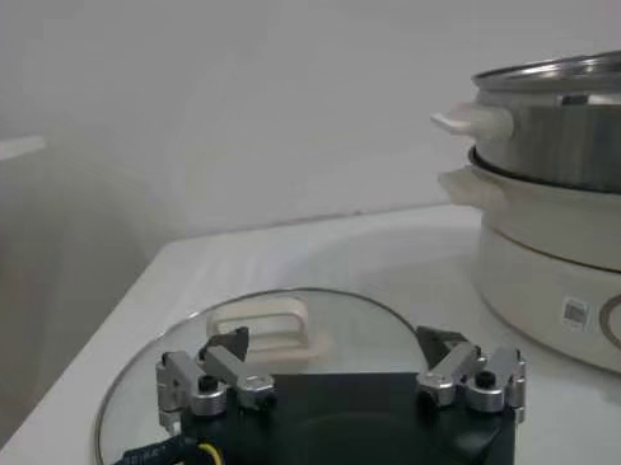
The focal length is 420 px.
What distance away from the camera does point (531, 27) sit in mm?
625

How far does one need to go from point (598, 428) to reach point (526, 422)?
1.73 inches

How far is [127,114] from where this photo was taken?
65.8 centimetres

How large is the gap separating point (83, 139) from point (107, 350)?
38.8 cm

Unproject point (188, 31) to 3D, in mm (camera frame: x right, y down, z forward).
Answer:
(-180, -297, 617)

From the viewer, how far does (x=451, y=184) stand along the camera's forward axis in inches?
15.14

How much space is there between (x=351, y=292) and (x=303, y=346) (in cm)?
15.1

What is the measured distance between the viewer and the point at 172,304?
51.7cm

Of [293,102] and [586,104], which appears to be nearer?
[586,104]

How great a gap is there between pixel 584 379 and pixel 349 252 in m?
0.327

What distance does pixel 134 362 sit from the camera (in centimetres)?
41.1

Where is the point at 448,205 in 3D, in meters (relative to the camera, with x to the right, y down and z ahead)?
(0.235, -0.046, 0.710)

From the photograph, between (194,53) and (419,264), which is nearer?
(419,264)

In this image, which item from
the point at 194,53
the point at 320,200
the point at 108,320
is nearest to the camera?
the point at 108,320

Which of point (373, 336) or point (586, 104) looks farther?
point (373, 336)

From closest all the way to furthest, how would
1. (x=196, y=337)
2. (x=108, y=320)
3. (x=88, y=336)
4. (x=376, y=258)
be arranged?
1. (x=196, y=337)
2. (x=108, y=320)
3. (x=376, y=258)
4. (x=88, y=336)

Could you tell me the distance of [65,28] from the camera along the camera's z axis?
61.0 cm

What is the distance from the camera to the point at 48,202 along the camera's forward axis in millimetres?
706

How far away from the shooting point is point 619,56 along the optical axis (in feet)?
1.469

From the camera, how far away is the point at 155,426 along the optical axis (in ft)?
1.079

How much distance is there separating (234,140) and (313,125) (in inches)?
5.11

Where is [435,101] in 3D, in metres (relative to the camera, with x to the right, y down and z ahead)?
(0.199, -0.209, 0.663)

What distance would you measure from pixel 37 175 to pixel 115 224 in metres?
0.143
